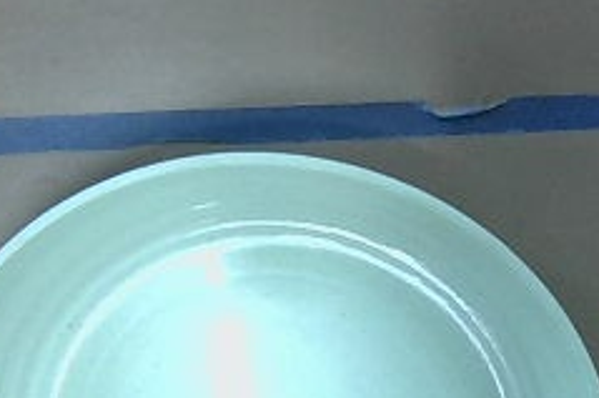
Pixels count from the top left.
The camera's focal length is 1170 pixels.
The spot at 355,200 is 17 mm above the work surface.
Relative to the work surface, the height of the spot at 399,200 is 20 mm.
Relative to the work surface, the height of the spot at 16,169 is 0 mm.
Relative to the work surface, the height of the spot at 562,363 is 18 mm.
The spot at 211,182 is 18 mm above the work surface.
